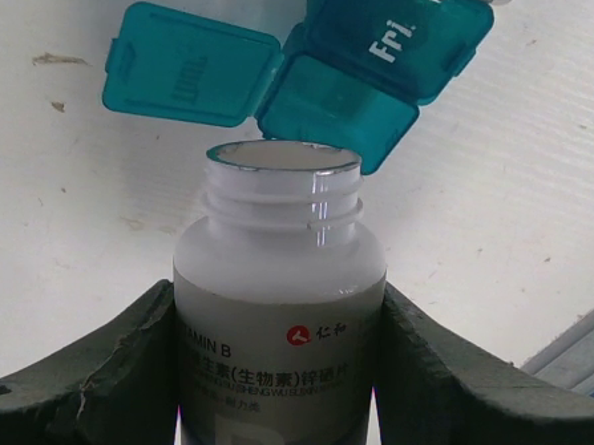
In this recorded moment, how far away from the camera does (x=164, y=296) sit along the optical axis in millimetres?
121

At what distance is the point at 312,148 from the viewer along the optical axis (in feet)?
0.404

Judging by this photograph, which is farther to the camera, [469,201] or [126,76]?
[469,201]

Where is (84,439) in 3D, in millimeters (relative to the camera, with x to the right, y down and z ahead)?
(-29, 29, 69)

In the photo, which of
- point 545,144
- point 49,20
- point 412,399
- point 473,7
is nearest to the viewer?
point 412,399

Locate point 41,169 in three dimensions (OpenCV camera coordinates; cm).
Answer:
(-8.9, -1.9, 17.9)

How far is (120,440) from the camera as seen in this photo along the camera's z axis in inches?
3.32

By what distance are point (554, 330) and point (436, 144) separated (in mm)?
130

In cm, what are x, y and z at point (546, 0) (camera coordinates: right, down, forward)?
(6.7, -5.9, 14.1)

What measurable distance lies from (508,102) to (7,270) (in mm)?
204

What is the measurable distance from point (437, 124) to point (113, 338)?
11.9 centimetres

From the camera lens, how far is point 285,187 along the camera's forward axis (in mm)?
102

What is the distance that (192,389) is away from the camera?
118mm

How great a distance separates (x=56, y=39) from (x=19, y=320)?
15.1cm

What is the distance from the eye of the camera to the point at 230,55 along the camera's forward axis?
0.122m

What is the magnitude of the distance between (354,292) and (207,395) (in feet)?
0.130

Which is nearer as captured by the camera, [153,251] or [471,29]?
[471,29]

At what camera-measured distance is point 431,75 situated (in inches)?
5.16

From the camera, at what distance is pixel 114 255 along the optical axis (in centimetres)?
21.0

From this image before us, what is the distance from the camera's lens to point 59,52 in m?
0.149

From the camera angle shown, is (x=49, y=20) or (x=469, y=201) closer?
(x=49, y=20)

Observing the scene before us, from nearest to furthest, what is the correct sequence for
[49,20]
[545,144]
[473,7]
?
1. [473,7]
2. [49,20]
3. [545,144]
